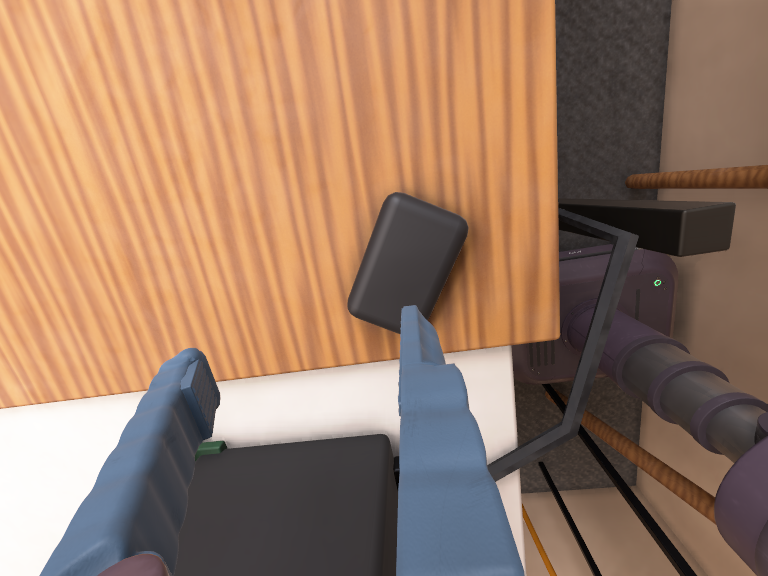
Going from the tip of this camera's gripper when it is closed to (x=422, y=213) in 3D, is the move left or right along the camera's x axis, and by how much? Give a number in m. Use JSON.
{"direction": "right", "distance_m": 0.023}

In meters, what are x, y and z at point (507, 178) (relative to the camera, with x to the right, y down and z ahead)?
(0.122, -0.108, 0.299)

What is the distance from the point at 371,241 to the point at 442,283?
0.08m

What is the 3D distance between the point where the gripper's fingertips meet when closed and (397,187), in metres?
0.17

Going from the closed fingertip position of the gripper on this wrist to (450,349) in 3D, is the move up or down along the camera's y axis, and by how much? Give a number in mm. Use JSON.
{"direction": "down", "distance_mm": 44}

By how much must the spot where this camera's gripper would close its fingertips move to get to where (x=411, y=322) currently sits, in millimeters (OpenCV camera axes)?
(1, -10, -31)

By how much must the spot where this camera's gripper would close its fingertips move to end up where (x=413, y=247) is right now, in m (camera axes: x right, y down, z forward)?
(0.015, -0.068, 0.101)

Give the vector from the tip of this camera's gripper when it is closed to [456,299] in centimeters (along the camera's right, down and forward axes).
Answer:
(6.8, -1.6, 14.7)

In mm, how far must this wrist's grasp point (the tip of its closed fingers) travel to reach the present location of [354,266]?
160

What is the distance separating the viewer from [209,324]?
1.208 ft

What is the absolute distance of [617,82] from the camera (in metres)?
0.91

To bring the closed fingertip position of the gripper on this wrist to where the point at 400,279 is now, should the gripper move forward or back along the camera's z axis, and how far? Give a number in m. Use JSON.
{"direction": "forward", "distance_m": 0.112}

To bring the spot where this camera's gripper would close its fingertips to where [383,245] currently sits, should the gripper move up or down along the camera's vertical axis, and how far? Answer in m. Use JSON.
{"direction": "up", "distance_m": 0.070}

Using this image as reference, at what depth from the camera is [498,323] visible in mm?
344

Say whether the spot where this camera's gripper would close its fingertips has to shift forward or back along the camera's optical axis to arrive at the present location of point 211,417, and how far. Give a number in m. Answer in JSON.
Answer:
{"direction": "back", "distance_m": 0.031}

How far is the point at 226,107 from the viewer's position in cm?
29.6

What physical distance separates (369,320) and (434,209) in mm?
131

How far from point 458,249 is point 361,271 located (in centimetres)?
9.9

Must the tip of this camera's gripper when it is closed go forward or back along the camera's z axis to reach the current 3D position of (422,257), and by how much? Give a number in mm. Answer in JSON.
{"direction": "forward", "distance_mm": 104}

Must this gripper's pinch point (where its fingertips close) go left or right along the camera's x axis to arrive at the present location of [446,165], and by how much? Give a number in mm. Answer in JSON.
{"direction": "right", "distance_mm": 49}
